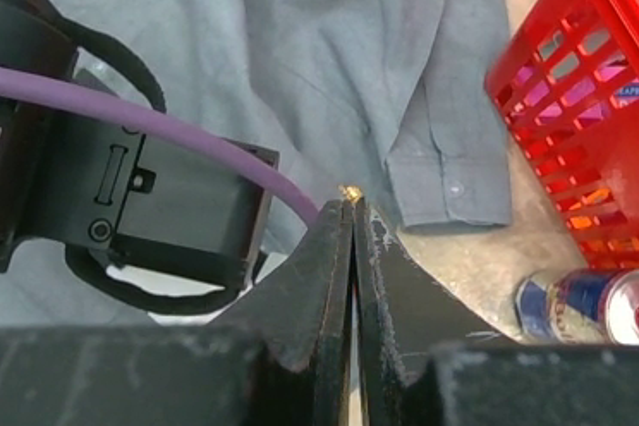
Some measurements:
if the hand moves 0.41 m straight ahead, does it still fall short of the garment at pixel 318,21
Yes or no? no
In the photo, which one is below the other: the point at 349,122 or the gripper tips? the gripper tips
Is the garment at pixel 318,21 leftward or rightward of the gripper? left
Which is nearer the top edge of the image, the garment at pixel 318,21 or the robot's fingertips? the garment at pixel 318,21
